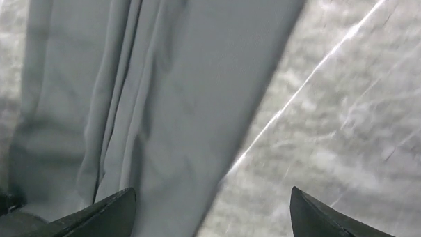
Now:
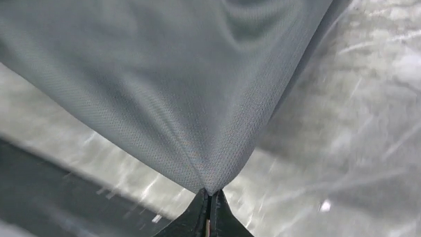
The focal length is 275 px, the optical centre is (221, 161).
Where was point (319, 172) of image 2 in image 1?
[264, 235]
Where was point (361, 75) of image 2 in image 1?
[290, 163]
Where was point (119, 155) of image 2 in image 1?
hidden
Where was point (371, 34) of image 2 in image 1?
[294, 135]
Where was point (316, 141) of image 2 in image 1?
[260, 210]
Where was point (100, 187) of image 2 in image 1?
out of view
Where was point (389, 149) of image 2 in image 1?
hidden
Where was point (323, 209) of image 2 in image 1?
out of view
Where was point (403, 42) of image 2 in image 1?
[316, 142]
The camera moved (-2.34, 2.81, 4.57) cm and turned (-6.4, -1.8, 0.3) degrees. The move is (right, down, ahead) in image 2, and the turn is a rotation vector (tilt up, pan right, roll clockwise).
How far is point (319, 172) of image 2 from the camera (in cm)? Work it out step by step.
Match in image 1: (264, 235)
Lens distortion: small
Corrected for the turn = (264, 235) rotated by (6.4, 1.8, -0.3) degrees = (272, 203)
Parallax in x = 272 - 319 = -47 px
Pixels from centre = 272 - 221 = 51 px
Depth = (focal length · move right - pixels from centre · move ahead) / parallax = (275 · (-2.34) - 51 · 4.57) / (-47) = (-643.5 - 233.07) / (-47) = -876.57 / (-47) = 18.7 cm
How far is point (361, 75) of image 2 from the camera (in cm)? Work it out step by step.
Match in image 1: (290, 163)
Lens distortion: small
Corrected for the turn = (290, 163) rotated by (6.4, 1.8, -0.3) degrees = (300, 132)
Parallax in x = 300 - 361 = -61 px
Pixels from centre = 300 - 221 = 79 px
Depth = (focal length · move right - pixels from centre · move ahead) / parallax = (275 · (-2.34) - 79 · 4.57) / (-61) = (-643.5 - 361.03) / (-61) = -1004.53 / (-61) = 16.5 cm
